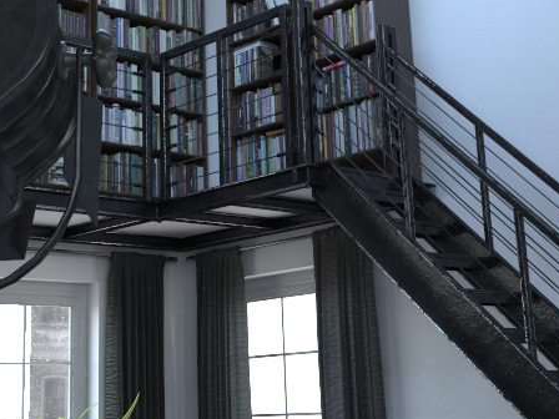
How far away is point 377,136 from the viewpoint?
5738 mm

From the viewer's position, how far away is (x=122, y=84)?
6.76m

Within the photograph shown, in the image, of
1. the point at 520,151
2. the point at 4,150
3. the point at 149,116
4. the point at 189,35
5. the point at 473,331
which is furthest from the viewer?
the point at 189,35

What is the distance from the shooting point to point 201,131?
7171 millimetres

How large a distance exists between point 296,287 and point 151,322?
0.94m

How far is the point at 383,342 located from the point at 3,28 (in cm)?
480

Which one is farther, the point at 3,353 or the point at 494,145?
the point at 3,353

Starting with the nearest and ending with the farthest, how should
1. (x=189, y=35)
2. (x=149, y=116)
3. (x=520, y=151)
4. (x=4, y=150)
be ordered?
1. (x=4, y=150)
2. (x=520, y=151)
3. (x=149, y=116)
4. (x=189, y=35)

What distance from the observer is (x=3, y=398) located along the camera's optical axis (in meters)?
6.37

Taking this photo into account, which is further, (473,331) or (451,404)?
(451,404)

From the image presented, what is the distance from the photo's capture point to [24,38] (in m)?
1.31

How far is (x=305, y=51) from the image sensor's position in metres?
5.27

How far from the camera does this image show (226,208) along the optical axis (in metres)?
6.15

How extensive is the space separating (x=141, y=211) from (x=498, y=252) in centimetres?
186

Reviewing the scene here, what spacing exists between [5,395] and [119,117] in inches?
68.1

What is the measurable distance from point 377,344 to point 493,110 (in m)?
1.38

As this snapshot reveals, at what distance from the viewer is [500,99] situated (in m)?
5.51

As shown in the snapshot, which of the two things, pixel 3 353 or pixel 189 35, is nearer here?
pixel 3 353

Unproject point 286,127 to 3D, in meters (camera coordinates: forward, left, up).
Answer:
(5.27, -0.03, 0.39)

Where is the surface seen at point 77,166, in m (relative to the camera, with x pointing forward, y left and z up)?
(1.37, 0.25, 0.05)

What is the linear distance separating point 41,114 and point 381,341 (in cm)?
472

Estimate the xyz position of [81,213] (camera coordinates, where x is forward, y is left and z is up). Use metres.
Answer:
(5.67, 1.01, -0.02)

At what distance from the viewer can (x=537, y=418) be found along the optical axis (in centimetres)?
425
